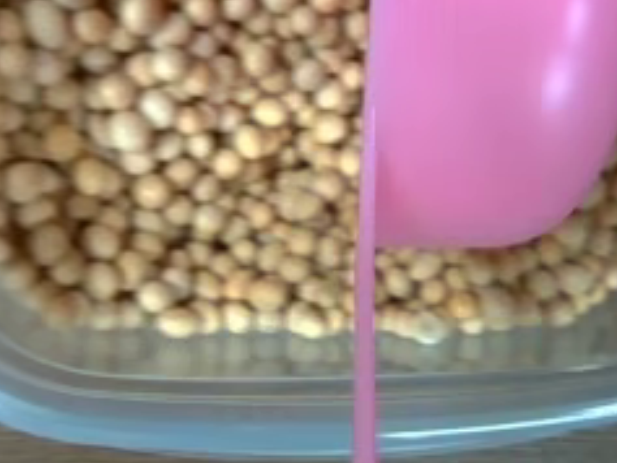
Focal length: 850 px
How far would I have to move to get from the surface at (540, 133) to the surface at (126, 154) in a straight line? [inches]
around 3.2 inches

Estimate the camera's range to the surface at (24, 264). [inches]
around 5.8 inches

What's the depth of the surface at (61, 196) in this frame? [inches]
around 6.3 inches

